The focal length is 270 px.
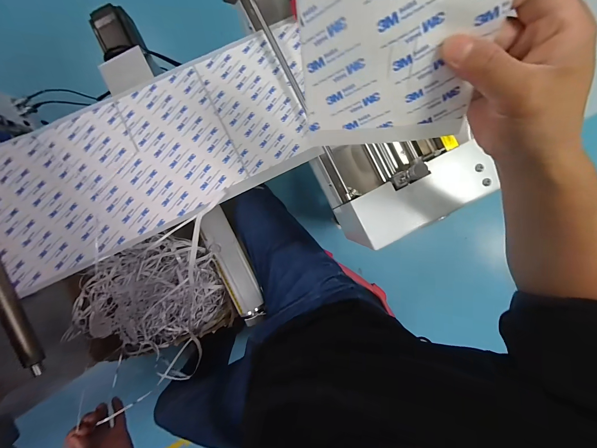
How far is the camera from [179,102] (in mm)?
403

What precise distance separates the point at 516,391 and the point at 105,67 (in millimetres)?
840

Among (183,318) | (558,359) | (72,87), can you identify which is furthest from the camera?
(72,87)

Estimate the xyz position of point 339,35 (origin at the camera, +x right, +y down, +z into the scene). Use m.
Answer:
(0.027, -0.123, 0.179)

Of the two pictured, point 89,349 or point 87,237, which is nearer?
point 87,237

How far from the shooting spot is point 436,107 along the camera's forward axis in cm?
21.3

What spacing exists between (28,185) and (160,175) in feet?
0.58

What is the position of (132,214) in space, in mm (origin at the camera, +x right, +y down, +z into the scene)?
(-235, -13, 389)

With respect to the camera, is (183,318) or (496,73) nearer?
(496,73)

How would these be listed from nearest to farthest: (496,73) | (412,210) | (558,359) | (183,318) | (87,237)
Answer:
(496,73)
(558,359)
(412,210)
(87,237)
(183,318)

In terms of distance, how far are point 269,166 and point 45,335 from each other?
737 millimetres

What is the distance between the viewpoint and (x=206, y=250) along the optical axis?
0.66 metres

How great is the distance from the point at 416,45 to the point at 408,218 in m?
0.21

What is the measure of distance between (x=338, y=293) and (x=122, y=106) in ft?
1.59

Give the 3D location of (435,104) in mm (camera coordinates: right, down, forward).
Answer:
(105, -91, 211)

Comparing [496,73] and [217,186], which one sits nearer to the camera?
[496,73]

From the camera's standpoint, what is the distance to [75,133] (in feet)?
1.28

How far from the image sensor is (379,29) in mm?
173

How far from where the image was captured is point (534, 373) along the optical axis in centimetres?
22.5

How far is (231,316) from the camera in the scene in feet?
2.31

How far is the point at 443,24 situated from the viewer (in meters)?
0.17

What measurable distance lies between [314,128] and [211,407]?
0.63m

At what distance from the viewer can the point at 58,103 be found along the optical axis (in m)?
1.20
